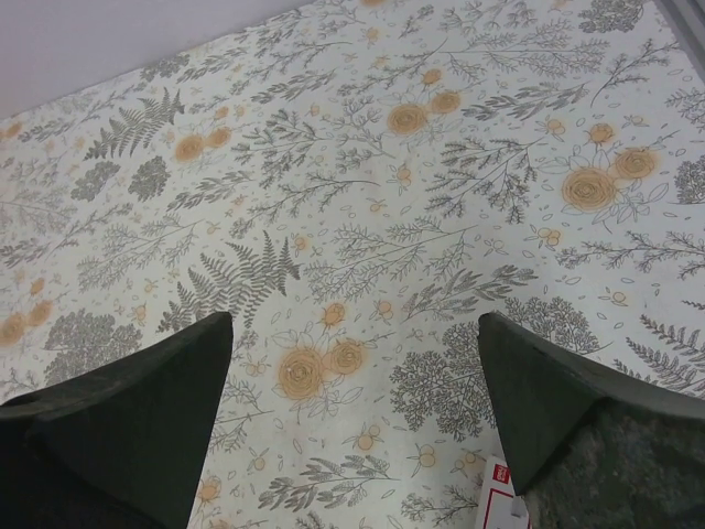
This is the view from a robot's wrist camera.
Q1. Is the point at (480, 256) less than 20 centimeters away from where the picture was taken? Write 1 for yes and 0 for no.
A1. 0

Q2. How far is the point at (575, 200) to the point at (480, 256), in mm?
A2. 88

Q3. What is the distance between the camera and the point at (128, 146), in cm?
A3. 54.6

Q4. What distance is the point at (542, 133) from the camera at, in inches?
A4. 14.9

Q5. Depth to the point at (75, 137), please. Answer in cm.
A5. 58.9

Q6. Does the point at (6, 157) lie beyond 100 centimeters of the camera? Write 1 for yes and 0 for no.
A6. 0

